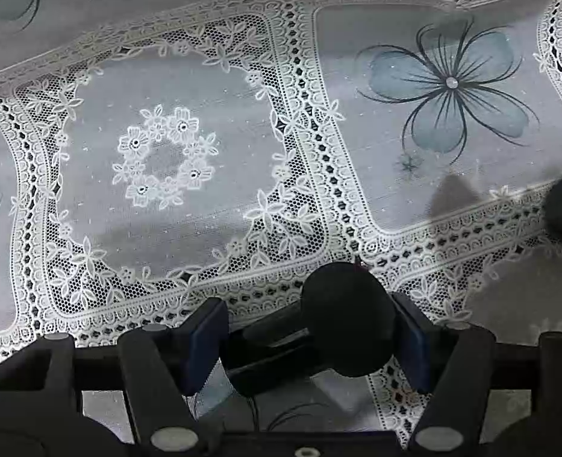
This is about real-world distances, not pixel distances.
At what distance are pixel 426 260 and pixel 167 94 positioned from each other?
0.12 m

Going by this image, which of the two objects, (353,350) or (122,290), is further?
(122,290)

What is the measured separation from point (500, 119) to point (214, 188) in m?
0.12

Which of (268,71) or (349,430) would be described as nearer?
(349,430)

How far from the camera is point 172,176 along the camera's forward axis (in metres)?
0.17

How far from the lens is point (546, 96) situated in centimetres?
17.2

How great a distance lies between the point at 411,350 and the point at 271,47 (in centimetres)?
12.0

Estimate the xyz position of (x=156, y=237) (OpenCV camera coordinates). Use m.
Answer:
(-0.047, 0.004, 0.165)

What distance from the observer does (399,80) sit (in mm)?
177

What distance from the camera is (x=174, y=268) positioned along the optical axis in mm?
162

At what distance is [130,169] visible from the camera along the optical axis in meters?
0.17

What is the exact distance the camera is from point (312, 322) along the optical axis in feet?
0.41

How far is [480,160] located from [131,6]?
0.14 m

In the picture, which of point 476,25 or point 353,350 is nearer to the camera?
point 353,350

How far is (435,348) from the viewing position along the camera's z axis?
99mm

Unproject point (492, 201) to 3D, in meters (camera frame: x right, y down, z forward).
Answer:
(0.083, -0.010, 0.162)

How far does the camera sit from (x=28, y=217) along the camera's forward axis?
17.0cm
